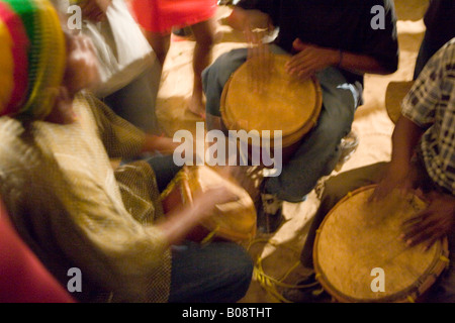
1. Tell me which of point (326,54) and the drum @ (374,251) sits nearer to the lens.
Going with the drum @ (374,251).
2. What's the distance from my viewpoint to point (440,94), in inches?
Close to 58.5 inches.
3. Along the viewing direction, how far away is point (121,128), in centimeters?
Maybe 166.8 centimeters.
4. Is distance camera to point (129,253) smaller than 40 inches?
No.
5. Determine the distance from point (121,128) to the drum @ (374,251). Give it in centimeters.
It comes to 74.0 centimeters.
